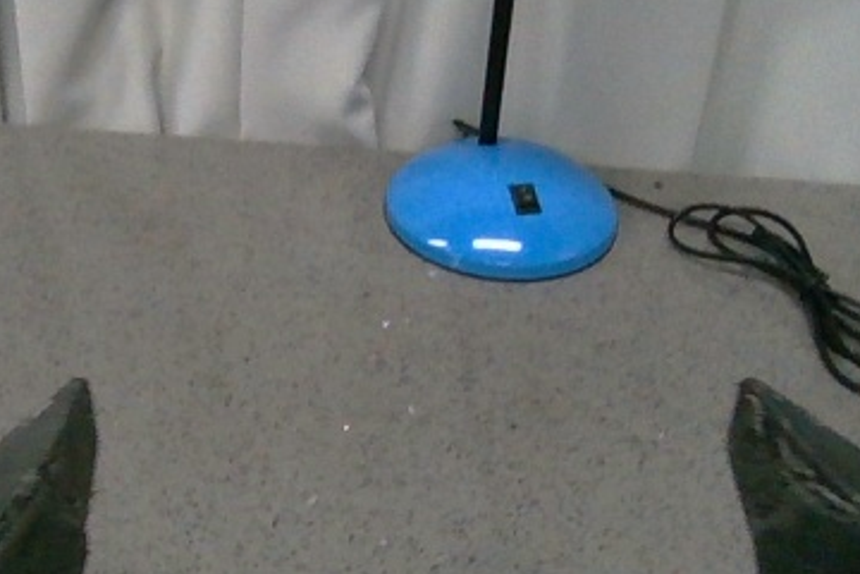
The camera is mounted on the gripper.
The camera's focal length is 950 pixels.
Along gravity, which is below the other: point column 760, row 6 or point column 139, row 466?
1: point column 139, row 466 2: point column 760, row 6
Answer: 1
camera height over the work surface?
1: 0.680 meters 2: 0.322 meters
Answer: 2
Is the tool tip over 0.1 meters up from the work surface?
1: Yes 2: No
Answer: 1
